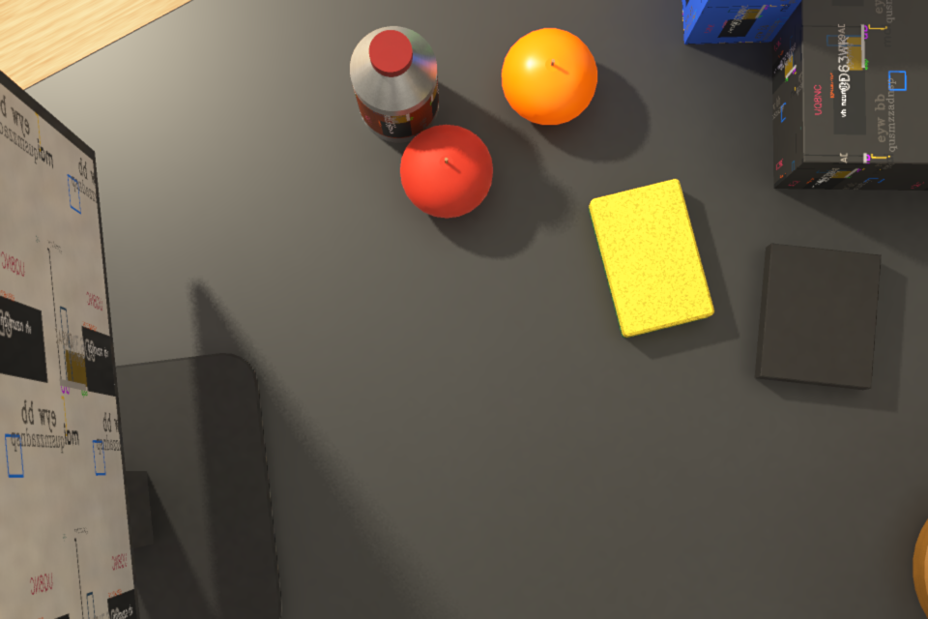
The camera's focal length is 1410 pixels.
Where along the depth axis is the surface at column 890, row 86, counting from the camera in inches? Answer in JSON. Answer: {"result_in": 39.9}
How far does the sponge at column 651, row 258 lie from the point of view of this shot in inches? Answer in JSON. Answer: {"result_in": 42.2}
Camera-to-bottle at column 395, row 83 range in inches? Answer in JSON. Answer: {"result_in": 38.9}
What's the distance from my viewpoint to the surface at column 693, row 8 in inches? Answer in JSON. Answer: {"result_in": 42.1}
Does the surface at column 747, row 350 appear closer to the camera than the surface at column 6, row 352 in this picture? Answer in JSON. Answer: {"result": false}
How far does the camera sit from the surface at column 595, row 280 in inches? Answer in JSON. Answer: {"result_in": 43.1}
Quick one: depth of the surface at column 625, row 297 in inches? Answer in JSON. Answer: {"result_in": 42.1}
